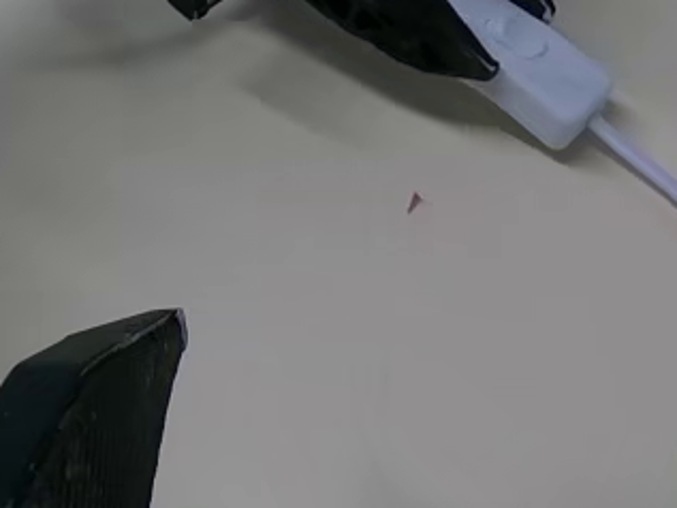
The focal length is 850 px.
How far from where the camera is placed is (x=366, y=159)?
250 mm

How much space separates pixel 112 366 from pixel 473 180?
0.169 meters

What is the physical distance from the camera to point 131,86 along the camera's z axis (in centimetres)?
29.0

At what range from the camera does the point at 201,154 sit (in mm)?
266

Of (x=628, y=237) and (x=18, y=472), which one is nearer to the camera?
(x=18, y=472)

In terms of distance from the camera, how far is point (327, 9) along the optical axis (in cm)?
23.8

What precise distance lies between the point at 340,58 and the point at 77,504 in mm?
221

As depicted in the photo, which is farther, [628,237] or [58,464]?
[628,237]

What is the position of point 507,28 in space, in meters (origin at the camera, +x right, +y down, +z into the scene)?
(0.047, -0.063, 0.233)

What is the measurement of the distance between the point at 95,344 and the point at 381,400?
0.127 metres

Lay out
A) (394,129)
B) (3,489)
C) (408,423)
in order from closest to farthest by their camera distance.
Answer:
(3,489)
(408,423)
(394,129)

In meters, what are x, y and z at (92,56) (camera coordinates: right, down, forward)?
(-0.087, -0.070, 0.303)

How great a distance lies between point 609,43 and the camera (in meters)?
0.252

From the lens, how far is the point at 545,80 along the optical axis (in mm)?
224

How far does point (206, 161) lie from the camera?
0.867ft

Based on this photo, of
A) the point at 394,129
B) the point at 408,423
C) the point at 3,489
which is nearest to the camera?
the point at 3,489

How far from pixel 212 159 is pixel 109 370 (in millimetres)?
189

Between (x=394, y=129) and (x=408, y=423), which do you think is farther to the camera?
(x=394, y=129)

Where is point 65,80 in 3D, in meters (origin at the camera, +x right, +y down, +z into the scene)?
(-0.095, -0.061, 0.300)

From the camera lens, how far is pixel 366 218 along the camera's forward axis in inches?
9.38

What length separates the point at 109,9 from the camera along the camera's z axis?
12.38 inches

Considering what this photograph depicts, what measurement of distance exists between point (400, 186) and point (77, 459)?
17.8 cm

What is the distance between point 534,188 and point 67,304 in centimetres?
13.7
